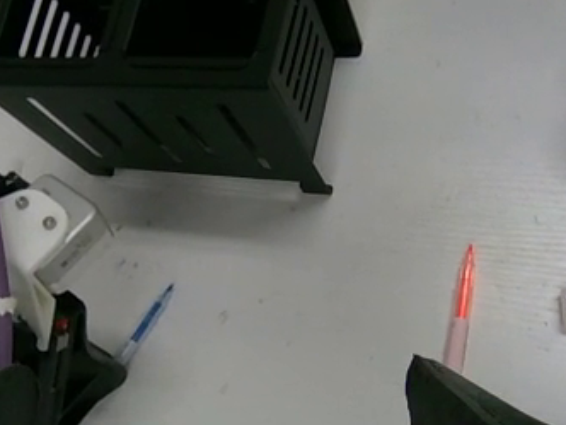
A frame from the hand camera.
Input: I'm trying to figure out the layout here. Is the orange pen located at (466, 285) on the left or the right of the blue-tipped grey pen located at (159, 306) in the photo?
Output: right
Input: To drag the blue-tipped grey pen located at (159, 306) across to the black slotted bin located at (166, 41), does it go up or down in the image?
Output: up
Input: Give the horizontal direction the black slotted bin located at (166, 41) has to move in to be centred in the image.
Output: right
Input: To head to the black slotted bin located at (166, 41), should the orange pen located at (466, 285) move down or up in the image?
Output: up
